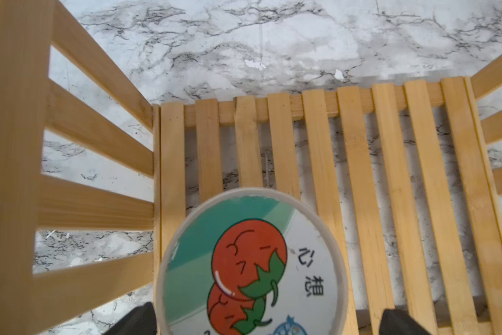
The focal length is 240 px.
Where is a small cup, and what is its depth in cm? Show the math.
Location: (252, 289)
Endpoints: (155, 293), (347, 289)
Span in pixels = √((347 − 155)² + (293 − 289)²) = 192 px
Real span ≈ 8.3 cm
Depth = focal length × real span ÷ span in pixels = 240 × 8.3 ÷ 192 = 10.4 cm
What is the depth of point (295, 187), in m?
0.202
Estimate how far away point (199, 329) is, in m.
0.102
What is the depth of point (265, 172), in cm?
21.8
